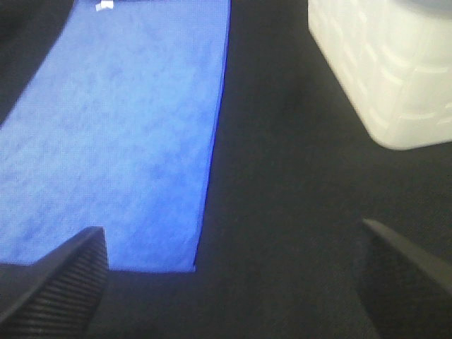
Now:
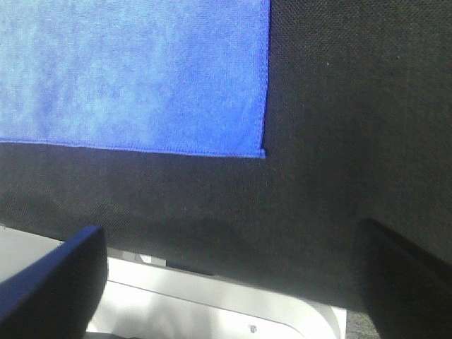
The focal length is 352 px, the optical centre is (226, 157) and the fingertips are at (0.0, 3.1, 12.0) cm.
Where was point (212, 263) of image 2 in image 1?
out of view
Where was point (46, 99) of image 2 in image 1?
[30, 231]
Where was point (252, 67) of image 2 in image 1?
[193, 218]
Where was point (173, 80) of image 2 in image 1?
[138, 222]
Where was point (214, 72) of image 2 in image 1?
[168, 219]
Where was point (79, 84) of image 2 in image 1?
[63, 223]
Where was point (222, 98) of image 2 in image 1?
[170, 234]
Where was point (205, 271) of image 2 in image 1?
out of view
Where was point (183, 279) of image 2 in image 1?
out of view
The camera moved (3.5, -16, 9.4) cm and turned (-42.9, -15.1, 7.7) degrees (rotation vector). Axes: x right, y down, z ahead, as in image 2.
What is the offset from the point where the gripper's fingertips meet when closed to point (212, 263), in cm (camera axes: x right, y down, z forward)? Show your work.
Match in image 1: out of view, so can't triangulate
Depth by eye ~ 26.7 cm
Right of the camera = (x - centre x) * depth / focal length = (212 - 226) * 26.7 / 352 = -1.1 cm
Down from the camera = (y - centre y) * depth / focal length = (263 - 157) * 26.7 / 352 = 8.0 cm
From the fingertips = (right, down, depth) - fingertips = (-1.1, 8.0, 26.7) - (0.0, 3.1, 12.0) = (-1.1, 4.9, 14.7) cm
Between the fingers? no
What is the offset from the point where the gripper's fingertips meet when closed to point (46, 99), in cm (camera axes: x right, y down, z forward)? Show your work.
Match in image 1: (30, 231)
Lens distortion: small
Without the rotation = (30, 231) rotated by (42.9, 15.1, -7.7) degrees = (120, -26)
Parallax in y = -26 - 99 = -125 px
Pixels from centre = -26 - 157 = -183 px
Depth = (focal length * move down - pixels from centre * move ahead) / parallax = (352 * (-16) - (-183) * 9.4) / (-125) = (-5632 - (-1720.2)) / (-125) = -3911.8 / (-125) = 31.3 cm
Right of the camera ~ -15.8 cm
Down from the camera ~ -5.1 cm
From the fingertips = (right, down, depth) - fingertips = (-15.8, -5.1, 31.3) - (0.0, 3.1, 12.0) = (-15.8, -8.2, 19.3) cm
Between the fingers? no
